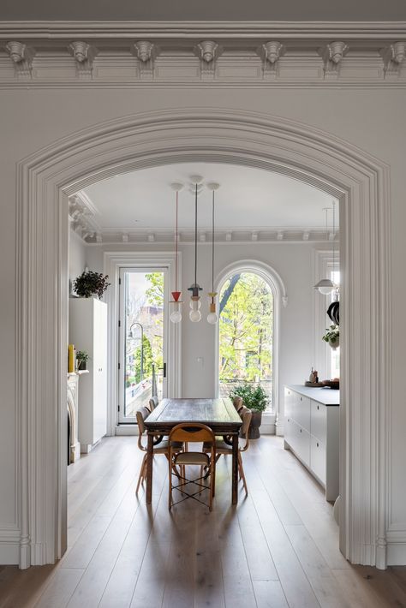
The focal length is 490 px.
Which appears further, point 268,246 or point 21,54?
point 268,246

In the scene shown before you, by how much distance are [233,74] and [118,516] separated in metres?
3.44

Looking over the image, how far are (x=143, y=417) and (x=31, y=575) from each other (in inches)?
76.5

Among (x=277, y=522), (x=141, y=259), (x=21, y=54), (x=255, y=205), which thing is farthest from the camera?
(x=141, y=259)

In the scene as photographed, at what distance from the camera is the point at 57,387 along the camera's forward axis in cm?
317

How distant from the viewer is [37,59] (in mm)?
3160

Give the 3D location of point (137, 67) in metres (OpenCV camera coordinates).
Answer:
(-0.42, -1.52, 3.17)

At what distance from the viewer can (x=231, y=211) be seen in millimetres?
6641

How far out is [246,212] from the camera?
22.0 feet

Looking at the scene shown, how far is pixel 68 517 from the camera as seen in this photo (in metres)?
4.01

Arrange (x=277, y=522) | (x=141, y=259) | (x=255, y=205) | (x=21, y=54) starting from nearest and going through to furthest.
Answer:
(x=21, y=54) → (x=277, y=522) → (x=255, y=205) → (x=141, y=259)

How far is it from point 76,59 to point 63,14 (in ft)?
0.90

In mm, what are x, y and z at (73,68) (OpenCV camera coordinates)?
(-836, -1515, 3184)

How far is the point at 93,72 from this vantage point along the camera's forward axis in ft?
10.4

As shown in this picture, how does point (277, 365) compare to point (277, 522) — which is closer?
point (277, 522)

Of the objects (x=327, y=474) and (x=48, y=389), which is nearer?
(x=48, y=389)

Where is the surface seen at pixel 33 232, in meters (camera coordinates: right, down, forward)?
(-1.07, -0.45, 3.14)

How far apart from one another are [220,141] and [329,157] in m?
0.71

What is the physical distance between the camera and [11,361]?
3137 mm

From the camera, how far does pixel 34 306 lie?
10.2ft

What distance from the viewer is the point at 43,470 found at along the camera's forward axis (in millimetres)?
3088

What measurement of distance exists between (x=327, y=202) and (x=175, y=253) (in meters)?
2.53

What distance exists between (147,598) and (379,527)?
1441mm
